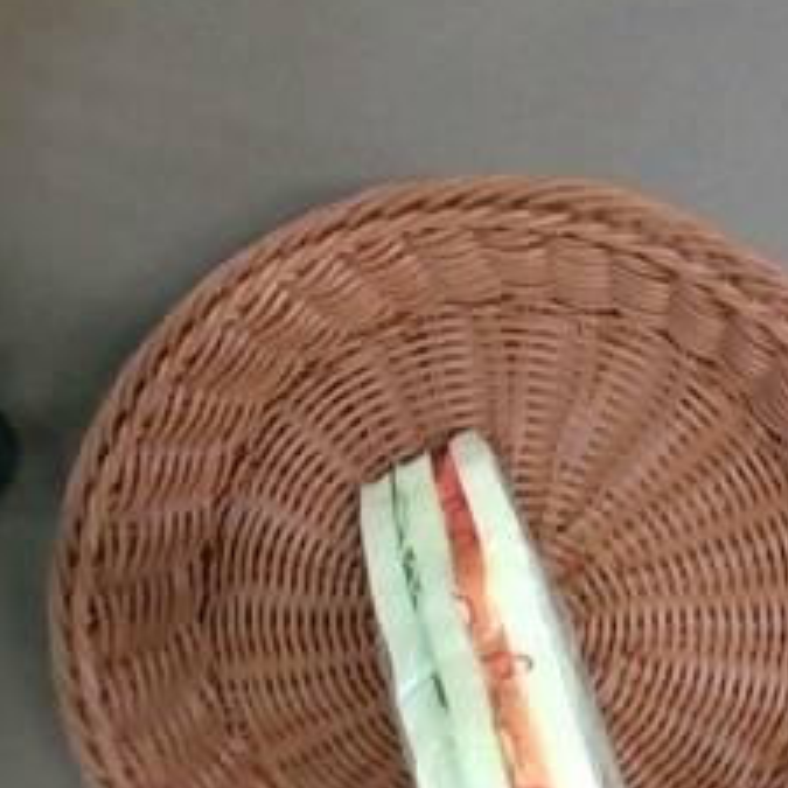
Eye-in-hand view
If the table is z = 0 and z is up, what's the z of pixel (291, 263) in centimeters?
5.7
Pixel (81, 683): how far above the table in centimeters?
5.5
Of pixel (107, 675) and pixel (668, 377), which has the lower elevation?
pixel (668, 377)
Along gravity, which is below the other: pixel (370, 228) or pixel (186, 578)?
pixel (186, 578)
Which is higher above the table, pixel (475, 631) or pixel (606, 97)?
pixel (475, 631)
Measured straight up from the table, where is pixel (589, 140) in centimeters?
0.0
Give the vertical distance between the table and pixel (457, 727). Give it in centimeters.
9.9
